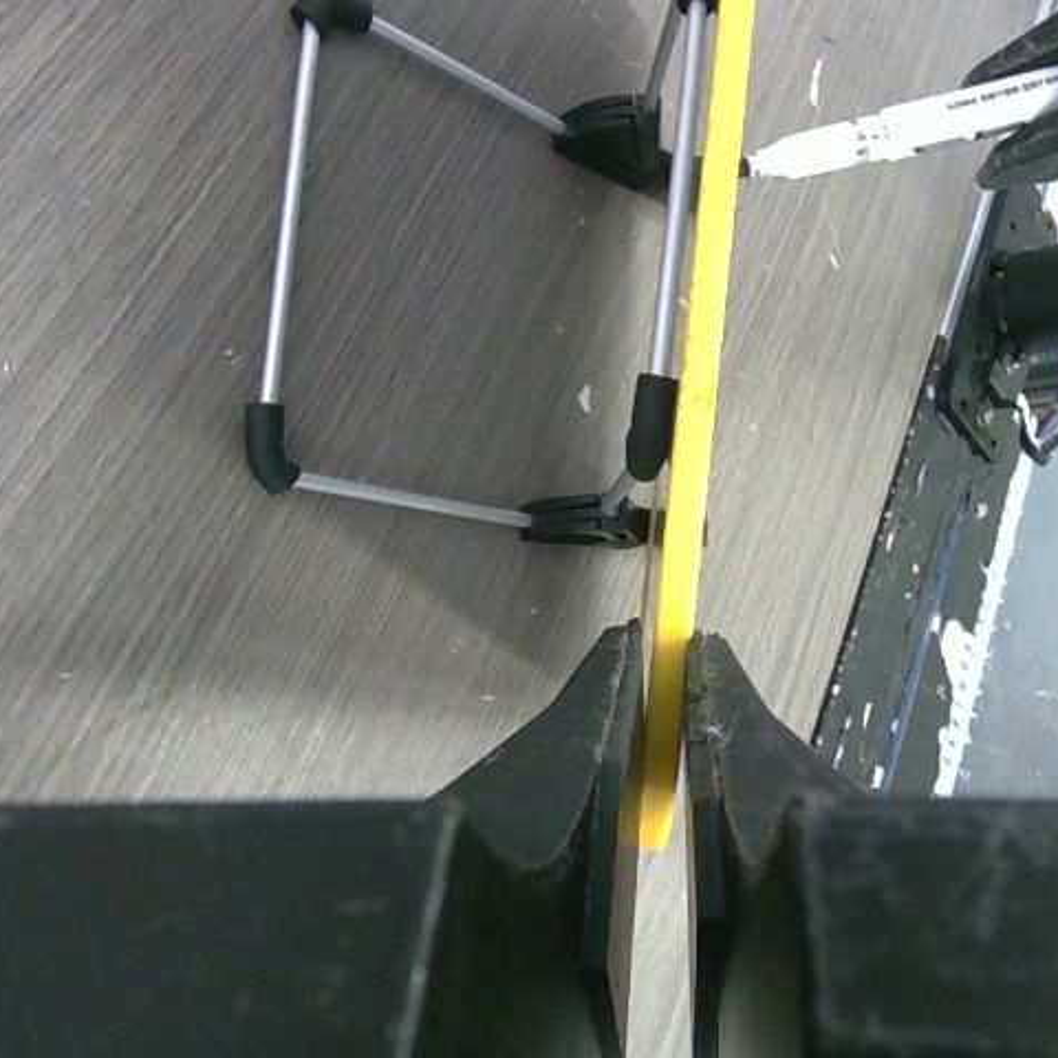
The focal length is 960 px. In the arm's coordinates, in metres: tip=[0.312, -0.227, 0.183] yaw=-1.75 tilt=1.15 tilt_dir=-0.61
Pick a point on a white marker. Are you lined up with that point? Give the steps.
White marker: at (948, 120)
Spot straight below the gripper: (254, 642)
Offset right in the image ≈ 0.059 m
Offset up in the image ≈ 0.102 m
Image right, in the arm's axes = (cos(yaw), sin(yaw)) = (cos(-1.75), sin(-1.75)) = (-0.178, -0.984)
Image up, in the arm's axes = (-sin(yaw), cos(yaw)) = (0.984, -0.178)
Move = offset right · image right + offset up · image up = 0.059 · (-0.178, -0.984) + 0.102 · (0.984, -0.178) = (0.090, -0.076) m
Target = tip + move = (0.312, -0.227) + (0.090, -0.076) = (0.402, -0.303) m
Distance to move = √(0.090² + (-0.076)²) = 0.118 m
Lined up (within 0.02 m)? 0.118 ≥ 0.02, so no
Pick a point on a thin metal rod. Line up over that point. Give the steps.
Thin metal rod: at (448, 65)
Spot straight below the gripper: (254, 642)
Offset right in the image ≈ 0.050 m
Offset up in the image ≈ 0.193 m
Image right, in the arm's axes = (cos(yaw), sin(yaw)) = (cos(-1.75), sin(-1.75)) = (-0.178, -0.984)
Image up, in the arm's axes = (-sin(yaw), cos(yaw)) = (0.984, -0.178)
Move = offset right · image right + offset up · image up = 0.050 · (-0.178, -0.984) + 0.193 · (0.984, -0.178) = (0.181, -0.084) m
Target = tip + move = (0.312, -0.227) + (0.181, -0.084) = (0.493, -0.311) m
Distance to move = √(0.181² + (-0.084)²) = 0.200 m
Lined up to begin with (within 0.02 m)? 0.200 ≥ 0.02, so no
